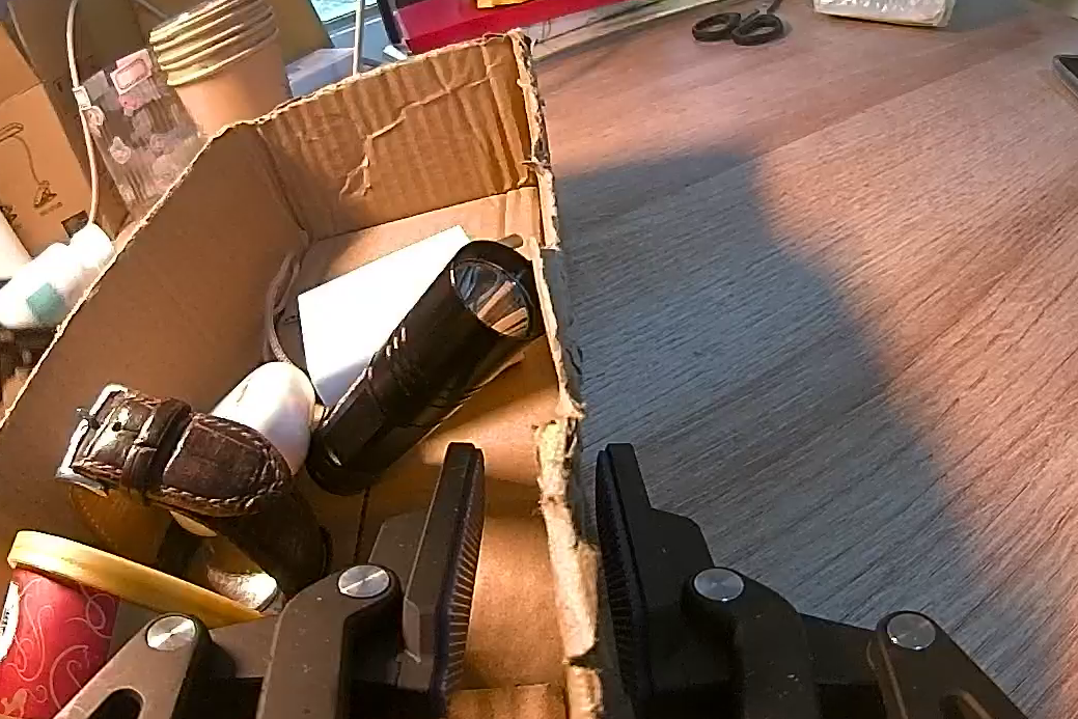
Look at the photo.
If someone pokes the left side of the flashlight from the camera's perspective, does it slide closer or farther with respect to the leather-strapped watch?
farther

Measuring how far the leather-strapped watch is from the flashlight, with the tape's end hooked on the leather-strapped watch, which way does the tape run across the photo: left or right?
right

